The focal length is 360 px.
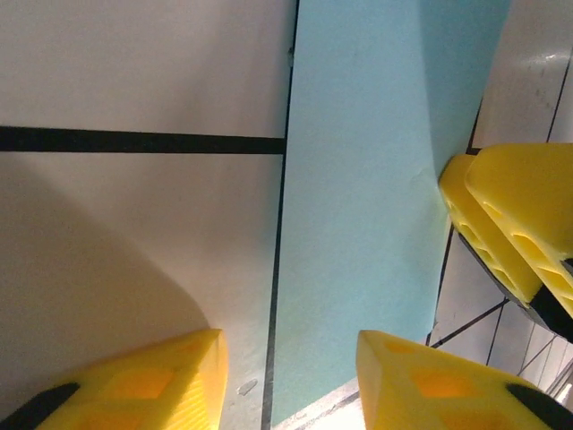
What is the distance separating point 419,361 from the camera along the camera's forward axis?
0.072m

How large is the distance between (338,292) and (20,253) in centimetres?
8.9

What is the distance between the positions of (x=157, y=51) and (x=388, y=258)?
0.103 metres

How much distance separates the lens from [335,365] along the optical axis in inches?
5.10

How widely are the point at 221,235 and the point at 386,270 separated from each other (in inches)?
2.95

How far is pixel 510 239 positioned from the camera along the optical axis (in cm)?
10.9

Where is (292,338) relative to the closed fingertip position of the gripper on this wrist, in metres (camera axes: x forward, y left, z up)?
(0.017, -0.001, -0.004)

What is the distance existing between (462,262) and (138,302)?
0.158 m

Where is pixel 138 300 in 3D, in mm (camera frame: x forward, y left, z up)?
(76, 32, -18)

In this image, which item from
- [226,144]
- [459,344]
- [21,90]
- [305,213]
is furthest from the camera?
[459,344]

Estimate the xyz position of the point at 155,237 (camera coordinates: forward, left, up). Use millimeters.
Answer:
(75, 27, -4)

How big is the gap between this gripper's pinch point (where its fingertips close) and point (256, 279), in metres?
0.020

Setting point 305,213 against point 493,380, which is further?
point 305,213

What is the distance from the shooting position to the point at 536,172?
9.9 cm

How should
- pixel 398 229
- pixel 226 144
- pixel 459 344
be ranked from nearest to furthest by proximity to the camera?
pixel 226 144
pixel 398 229
pixel 459 344

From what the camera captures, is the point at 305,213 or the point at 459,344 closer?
the point at 305,213

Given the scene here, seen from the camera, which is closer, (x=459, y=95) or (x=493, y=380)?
(x=493, y=380)

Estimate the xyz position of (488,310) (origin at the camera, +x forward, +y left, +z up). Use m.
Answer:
(0.223, -0.129, -0.059)

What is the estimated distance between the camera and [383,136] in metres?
0.113

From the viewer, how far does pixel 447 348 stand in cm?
19.6

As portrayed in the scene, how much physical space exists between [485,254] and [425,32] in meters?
0.094

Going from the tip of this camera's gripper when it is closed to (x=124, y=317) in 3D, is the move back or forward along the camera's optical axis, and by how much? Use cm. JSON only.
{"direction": "back", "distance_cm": 1.9}

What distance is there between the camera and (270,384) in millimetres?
111

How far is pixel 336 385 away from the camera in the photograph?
134mm

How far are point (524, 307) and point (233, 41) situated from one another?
0.506ft

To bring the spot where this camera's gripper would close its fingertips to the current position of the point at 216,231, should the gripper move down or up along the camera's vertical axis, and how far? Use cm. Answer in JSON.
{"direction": "up", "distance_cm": 3.1}

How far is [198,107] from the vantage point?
0.073 m
